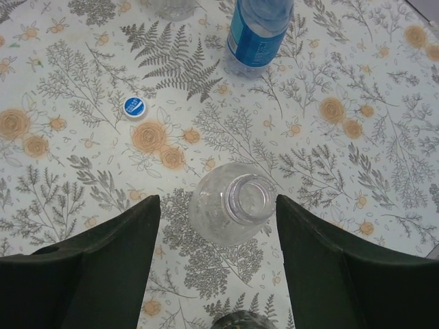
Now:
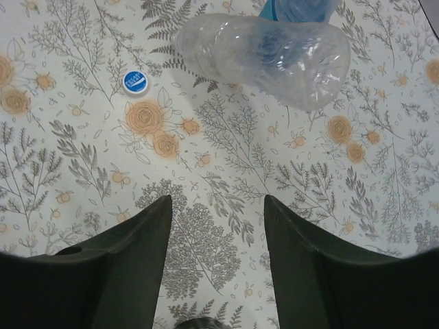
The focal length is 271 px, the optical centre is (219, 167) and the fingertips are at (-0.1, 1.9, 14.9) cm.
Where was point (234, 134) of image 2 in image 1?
[232, 135]
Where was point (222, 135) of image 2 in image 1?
[221, 138]
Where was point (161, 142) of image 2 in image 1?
[168, 156]
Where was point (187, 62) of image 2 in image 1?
[177, 80]
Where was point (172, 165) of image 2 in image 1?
[181, 174]
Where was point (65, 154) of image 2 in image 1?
[85, 183]
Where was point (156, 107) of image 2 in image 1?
[157, 125]
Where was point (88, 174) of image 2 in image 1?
[109, 197]
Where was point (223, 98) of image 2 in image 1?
[216, 104]
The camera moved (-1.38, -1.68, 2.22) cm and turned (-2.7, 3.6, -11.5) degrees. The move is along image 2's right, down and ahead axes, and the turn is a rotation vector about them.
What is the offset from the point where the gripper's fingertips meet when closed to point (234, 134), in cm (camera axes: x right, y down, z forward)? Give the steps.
Same point in image 1: (232, 135)
Lens distortion: small
Corrected for the turn = (232, 135) rotated by (2.7, -3.6, 11.5) degrees = (223, 124)
Parallax in x = 223 − 234 = -11 px
Pixels from centre = 223 − 219 = 4 px
Depth = (focal length × move right − pixels from centre × move ahead) ÷ parallax = (271 × (-1.38) − 4 × 2.22) ÷ (-11) = (-373.98 − 8.88) ÷ (-11) = -382.86 ÷ (-11) = 34.8 cm
Right of the camera = (x − centre x) × depth ÷ focal length = (234 − 219) × 34.8 ÷ 271 = 1.9 cm
Down from the camera = (y − centre y) × depth ÷ focal length = (134 − 167) × 34.8 ÷ 271 = -4.2 cm
Offset = (right, down, depth) − fingertips = (1.9, -4.2, 34.8) − (-0.1, 1.9, 14.9) = (2.0, -6.1, 19.9) cm
Is that point where the fingertips would close? no
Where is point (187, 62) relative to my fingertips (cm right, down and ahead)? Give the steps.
Same point in image 1: (177, 80)
Lens distortion: small
Corrected for the turn = (177, 80) rotated by (2.7, -3.6, 11.5) degrees = (179, 56)
Parallax in x = 179 − 187 = -8 px, too small to triangulate
Depth ≈ 33.4 cm
Right of the camera = (x − centre x) × depth ÷ focal length = (187 − 219) × 33.4 ÷ 271 = -3.9 cm
Down from the camera = (y − centre y) × depth ÷ focal length = (62 − 167) × 33.4 ÷ 271 = -12.9 cm
Offset = (right, down, depth) − fingertips = (-3.9, -12.9, 33.4) − (-0.1, 1.9, 14.9) = (-3.8, -14.8, 18.5) cm
Is that point where the fingertips would close? no
